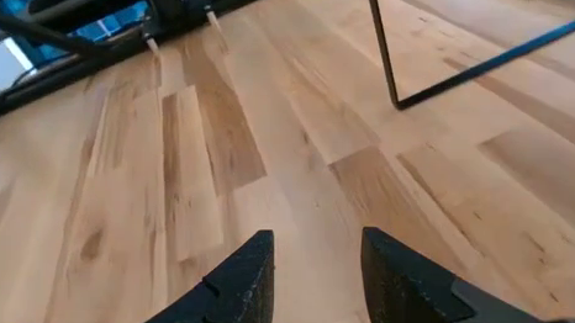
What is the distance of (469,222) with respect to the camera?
0.734 feet

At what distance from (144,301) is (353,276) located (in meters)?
0.138

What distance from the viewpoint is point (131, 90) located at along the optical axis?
555mm

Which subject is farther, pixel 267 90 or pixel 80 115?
pixel 80 115

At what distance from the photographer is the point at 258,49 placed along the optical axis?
0.512 metres

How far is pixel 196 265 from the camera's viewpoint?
26.5 centimetres

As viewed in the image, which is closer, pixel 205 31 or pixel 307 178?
pixel 307 178

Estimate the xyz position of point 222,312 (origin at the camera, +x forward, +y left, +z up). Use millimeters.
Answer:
(61, 10, -24)

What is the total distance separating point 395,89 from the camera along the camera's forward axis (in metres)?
0.316

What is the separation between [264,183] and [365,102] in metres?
0.115

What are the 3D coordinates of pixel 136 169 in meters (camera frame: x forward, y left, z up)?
(0.387, 0.148, -0.008)

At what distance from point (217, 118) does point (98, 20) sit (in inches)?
29.19

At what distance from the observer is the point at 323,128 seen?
33.8cm

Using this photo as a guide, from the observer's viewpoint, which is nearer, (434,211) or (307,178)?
(434,211)

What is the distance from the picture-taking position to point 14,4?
10.425 feet

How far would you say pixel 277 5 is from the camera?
0.623m

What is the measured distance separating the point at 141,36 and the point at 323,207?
0.532m
